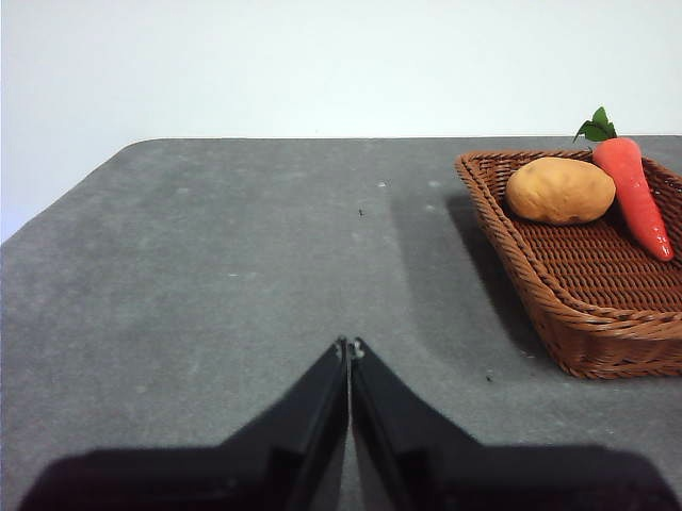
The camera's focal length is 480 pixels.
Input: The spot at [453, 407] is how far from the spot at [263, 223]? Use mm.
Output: About 277 mm apart.
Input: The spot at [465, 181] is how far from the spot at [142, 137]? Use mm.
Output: About 522 mm apart.
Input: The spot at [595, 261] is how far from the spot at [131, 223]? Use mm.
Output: About 426 mm apart.
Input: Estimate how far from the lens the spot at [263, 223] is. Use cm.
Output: 48.3 cm.
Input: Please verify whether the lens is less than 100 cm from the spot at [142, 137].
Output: Yes.
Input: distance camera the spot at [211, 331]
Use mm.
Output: Roughly 336 mm from the viewpoint.
